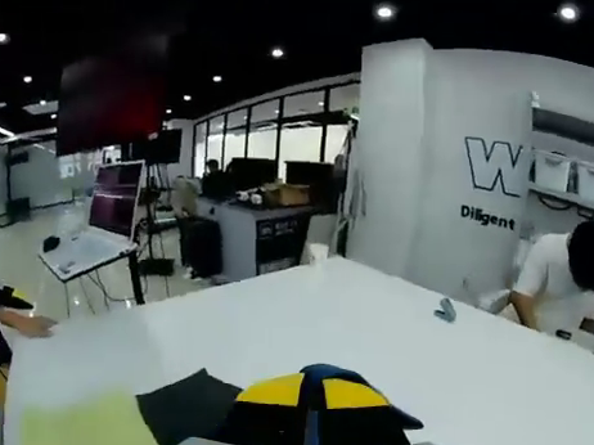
Let me know the depth of the spot at pixel (148, 391). Answer in m. No need to be exact. Just the number.
Answer: 0.3
Check whether the distance from the camera to the dark cloth at (187, 403) exceeds 0.16 m.
Answer: Yes
how far away is the spot at pixel (239, 160) from the camera in this shot
Answer in m. No need to be exact. Just the number.
Answer: 3.0
